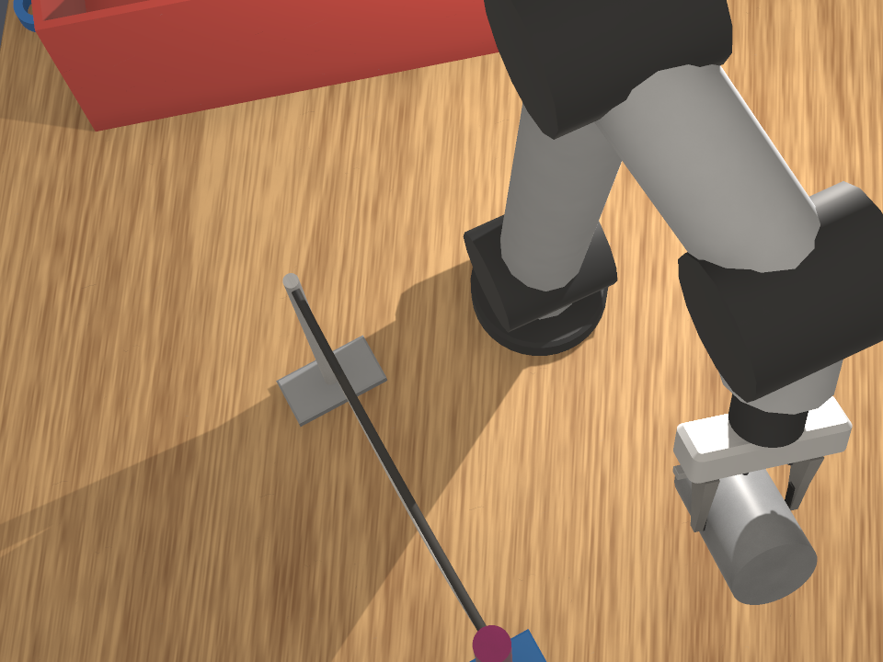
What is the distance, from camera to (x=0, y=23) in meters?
2.488

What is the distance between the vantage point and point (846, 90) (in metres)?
1.664

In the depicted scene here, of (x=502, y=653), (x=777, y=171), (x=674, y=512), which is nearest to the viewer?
(x=777, y=171)

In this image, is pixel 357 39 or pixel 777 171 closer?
pixel 777 171

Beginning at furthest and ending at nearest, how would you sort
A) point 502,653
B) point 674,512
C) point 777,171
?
1. point 674,512
2. point 502,653
3. point 777,171

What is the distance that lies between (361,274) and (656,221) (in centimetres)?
30.4

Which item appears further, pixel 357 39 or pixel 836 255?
pixel 357 39

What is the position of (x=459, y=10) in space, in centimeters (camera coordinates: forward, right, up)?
(159.8, 1.8, 31.9)

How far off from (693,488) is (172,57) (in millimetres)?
735

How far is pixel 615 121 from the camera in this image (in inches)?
36.91

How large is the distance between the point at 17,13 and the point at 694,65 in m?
1.012

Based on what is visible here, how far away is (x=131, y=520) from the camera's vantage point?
1561 millimetres

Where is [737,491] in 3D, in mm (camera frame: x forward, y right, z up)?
(1144, 211, -115)

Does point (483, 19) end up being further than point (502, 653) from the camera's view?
Yes

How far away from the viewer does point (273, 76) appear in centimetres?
165.3

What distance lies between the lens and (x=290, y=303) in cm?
162.2

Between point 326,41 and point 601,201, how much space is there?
0.490 metres

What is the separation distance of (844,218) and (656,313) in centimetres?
62.5

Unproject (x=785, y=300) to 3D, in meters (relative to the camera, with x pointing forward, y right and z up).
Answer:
(0.962, 0.206, 0.018)

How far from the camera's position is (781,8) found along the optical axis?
1696 millimetres

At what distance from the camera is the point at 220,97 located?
5.492 ft

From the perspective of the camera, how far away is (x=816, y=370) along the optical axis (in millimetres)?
996

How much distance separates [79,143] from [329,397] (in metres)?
0.395
